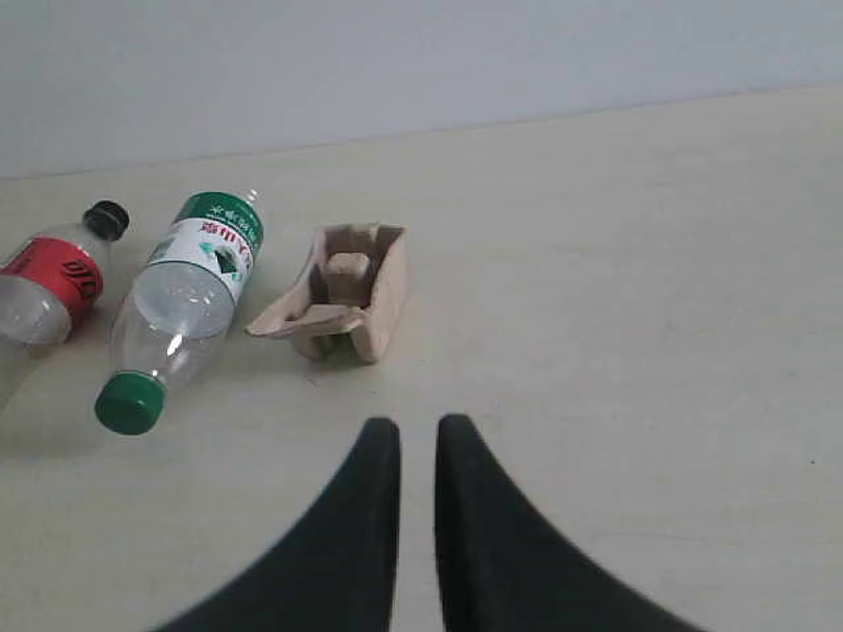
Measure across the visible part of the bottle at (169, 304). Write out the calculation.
Physical size ≈ 6.2 cm
Opposite edges: (132, 287), (227, 331)
Apparent size = sqrt((227 - 132)^2 + (331 - 287)^2) = 105 px
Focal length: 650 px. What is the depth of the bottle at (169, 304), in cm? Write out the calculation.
Distance = focal length * physical size / apparent size = 650 * 6.2 / 105 = 38.4 cm
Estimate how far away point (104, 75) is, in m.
0.638
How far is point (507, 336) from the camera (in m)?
0.398
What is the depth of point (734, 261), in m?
0.426
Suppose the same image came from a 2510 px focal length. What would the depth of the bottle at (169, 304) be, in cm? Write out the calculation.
Distance = focal length * physical size / apparent size = 2510 * 6.2 / 105 = 148.2 cm
